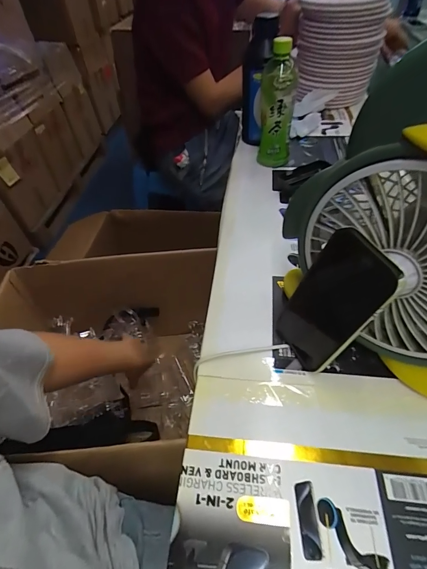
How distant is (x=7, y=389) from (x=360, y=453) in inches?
12.82

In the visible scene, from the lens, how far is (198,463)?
0.30 m

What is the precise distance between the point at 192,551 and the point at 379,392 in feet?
0.75

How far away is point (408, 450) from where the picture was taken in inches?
11.64

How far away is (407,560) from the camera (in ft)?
0.81

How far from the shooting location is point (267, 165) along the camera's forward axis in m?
0.64

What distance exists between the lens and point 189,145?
1012 millimetres

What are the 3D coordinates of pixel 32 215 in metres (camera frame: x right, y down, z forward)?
(-0.922, -0.353, 1.629)

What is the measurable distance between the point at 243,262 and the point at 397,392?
0.952 feet

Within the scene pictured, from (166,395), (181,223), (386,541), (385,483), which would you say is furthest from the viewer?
(181,223)

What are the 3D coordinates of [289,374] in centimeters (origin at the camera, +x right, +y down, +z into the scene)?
(8.4, 10.0, 35.2)

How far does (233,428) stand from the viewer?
31.7cm

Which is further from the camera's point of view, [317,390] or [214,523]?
[317,390]

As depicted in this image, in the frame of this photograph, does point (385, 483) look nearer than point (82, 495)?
Yes

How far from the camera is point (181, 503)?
0.28 m

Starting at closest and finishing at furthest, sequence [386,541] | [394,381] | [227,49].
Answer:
[386,541]
[394,381]
[227,49]

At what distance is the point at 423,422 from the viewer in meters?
0.31

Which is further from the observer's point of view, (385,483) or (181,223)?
(181,223)

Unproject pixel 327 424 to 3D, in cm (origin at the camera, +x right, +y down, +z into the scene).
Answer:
(11.3, 13.9, 31.7)

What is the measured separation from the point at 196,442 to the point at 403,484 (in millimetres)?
186

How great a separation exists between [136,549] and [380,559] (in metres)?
0.25

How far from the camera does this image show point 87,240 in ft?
4.25

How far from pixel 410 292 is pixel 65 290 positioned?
2.210 ft
